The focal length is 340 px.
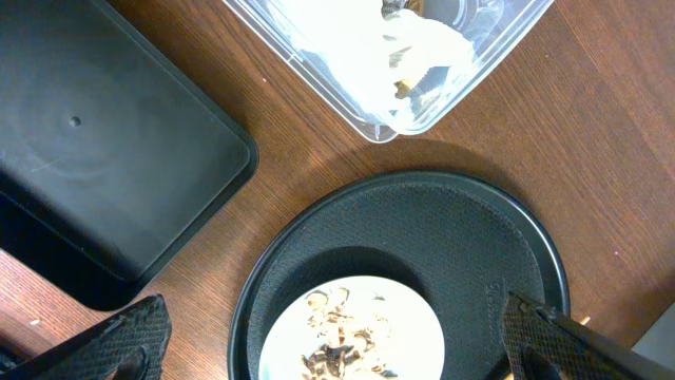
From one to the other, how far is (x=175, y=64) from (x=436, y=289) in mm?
329

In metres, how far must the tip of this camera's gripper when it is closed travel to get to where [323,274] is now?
0.246

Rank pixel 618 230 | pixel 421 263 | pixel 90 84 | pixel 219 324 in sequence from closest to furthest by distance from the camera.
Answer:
pixel 90 84
pixel 219 324
pixel 421 263
pixel 618 230

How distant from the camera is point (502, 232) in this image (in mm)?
365

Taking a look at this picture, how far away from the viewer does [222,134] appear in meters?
0.301

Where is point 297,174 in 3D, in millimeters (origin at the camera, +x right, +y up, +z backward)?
(-39, 15, -321)

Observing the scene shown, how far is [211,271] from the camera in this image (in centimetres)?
31.9

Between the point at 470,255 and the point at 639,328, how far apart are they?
0.264m

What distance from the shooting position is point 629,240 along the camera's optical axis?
0.402 metres

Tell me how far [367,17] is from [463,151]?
6.64 inches

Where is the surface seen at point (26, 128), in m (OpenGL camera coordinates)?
(-0.253, 0.051, -0.275)

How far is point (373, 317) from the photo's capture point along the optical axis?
33.8 cm

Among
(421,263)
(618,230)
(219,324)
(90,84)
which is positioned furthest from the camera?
(618,230)

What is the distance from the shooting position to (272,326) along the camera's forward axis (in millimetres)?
323

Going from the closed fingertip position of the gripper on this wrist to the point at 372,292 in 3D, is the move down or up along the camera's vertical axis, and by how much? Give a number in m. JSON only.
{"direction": "down", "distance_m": 0.067}

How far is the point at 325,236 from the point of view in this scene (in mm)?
331

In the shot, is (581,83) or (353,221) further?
(581,83)

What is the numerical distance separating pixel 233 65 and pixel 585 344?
0.304 metres

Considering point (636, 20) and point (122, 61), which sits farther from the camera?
point (636, 20)

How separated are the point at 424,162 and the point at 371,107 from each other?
85 millimetres

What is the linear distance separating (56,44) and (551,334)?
0.366 meters

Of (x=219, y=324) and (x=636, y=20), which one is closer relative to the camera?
(x=219, y=324)

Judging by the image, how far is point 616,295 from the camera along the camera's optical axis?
1.344 ft

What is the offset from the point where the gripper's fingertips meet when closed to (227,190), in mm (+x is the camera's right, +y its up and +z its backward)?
(-100, 34, -212)

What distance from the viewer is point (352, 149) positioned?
0.327 metres

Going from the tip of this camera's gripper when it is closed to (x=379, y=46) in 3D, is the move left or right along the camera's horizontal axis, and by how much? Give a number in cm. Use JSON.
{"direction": "right", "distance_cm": 3.2}

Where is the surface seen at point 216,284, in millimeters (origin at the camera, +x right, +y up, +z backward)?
(-116, -88, -322)
